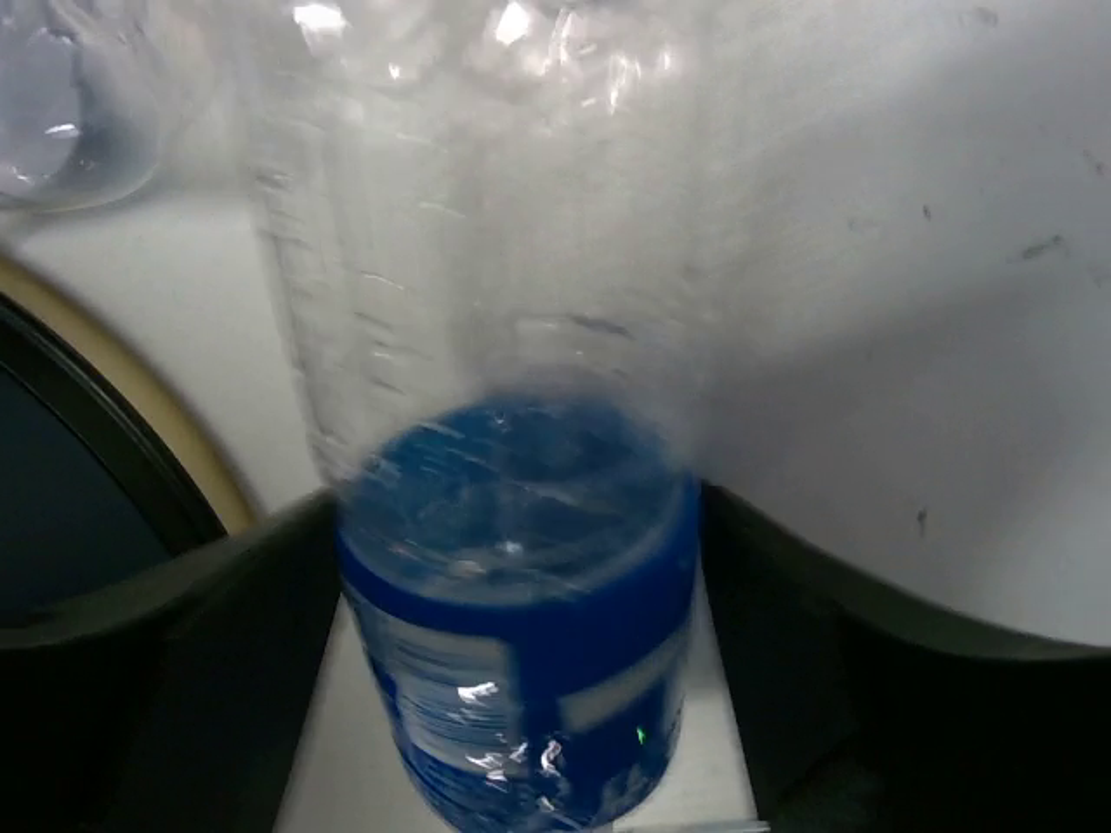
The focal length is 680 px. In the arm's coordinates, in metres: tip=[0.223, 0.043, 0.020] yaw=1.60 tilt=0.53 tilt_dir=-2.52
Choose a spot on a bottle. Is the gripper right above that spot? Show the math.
Bottle: pixel (476, 169)
Spot straight below the gripper: (527, 502)
Error right in the picture ≈ -0.013 m
Error up in the picture ≈ 0.067 m
Picture right, in the arm's axes = (cos(yaw), sin(yaw)) = (cos(1.60), sin(1.60)) = (-0.029, 1.000)
Picture up, in the arm's axes = (-sin(yaw), cos(yaw)) = (-1.000, -0.029)
Move = error right · picture right + error up · picture up = -0.013 · (-0.029, 1.000) + 0.067 · (-1.000, -0.029) = (-0.067, -0.015) m
Target = tip + move = (0.223, 0.043) + (-0.067, -0.015) = (0.156, 0.028) m
Length of the move = √((-0.067)² + (-0.015)²) = 0.069 m
Lined up (within 0.02 m)? 0.069 ≥ 0.02, so no
